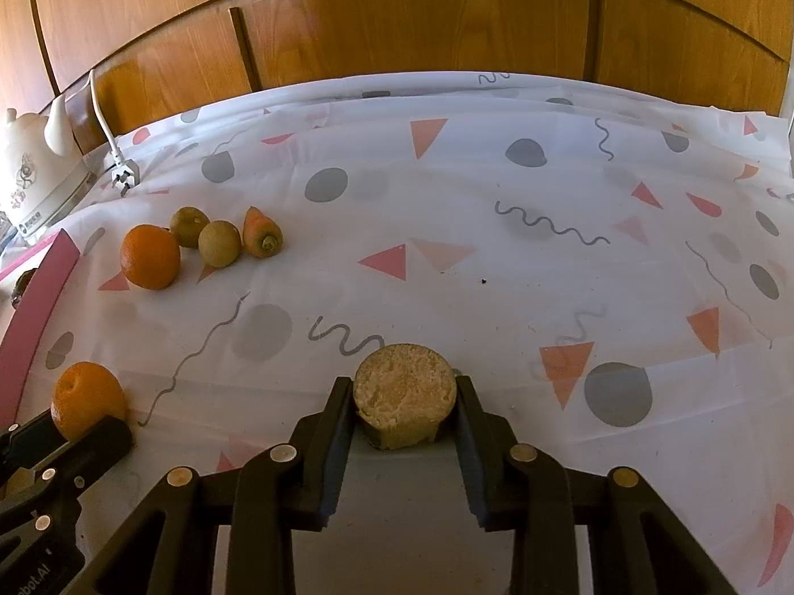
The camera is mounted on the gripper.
Does the tan-topped puck located at [404, 388] stretch wider than 0.02 m?
yes

What is the depth value of the tan-topped puck located at [404, 388]? (in m)
0.105 m

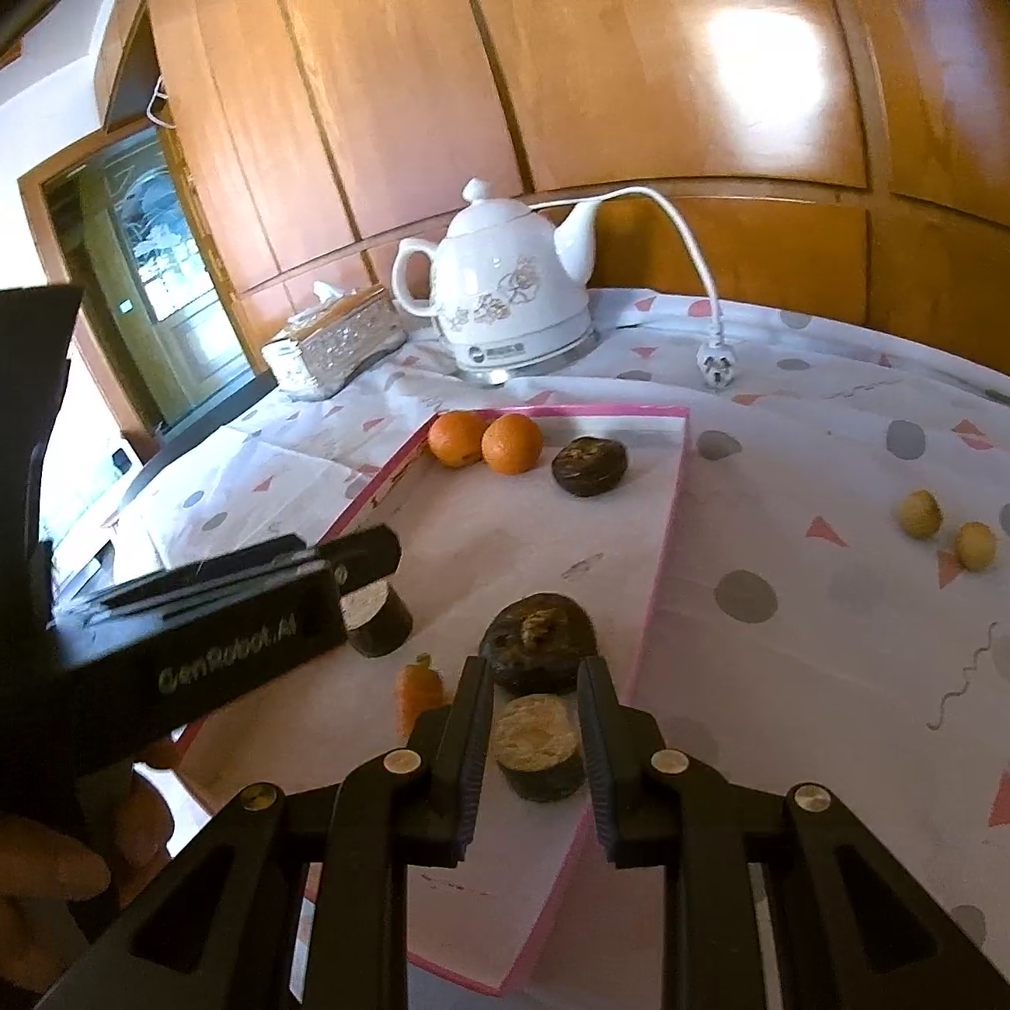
Does the dark fruit located at [590, 464] stretch wider than 0.08 m?
no

What is the depth value of the dark fruit located at [590, 464]? (in m)
0.262 m

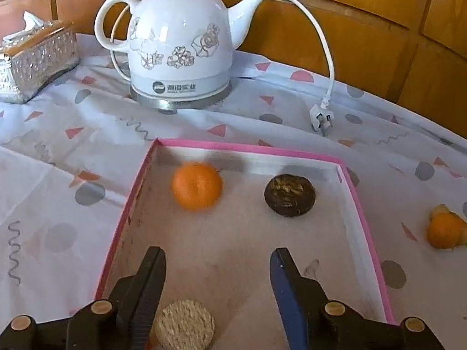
Does the dark round fruit located at [288, 193] stretch wider than 0.03 m?
yes

What is the depth value of the dark round fruit located at [288, 193]? (in m)
0.229 m

